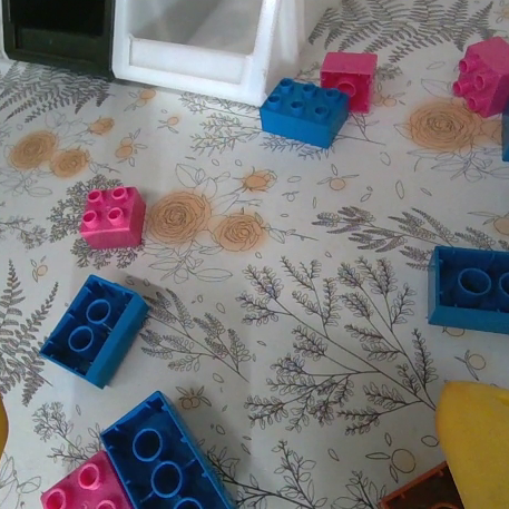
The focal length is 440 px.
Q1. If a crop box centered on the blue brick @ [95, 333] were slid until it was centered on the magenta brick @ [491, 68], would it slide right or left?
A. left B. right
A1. B

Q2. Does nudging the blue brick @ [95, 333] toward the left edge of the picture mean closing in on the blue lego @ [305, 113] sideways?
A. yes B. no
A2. B

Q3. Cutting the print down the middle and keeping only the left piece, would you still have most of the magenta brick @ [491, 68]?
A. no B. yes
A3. A

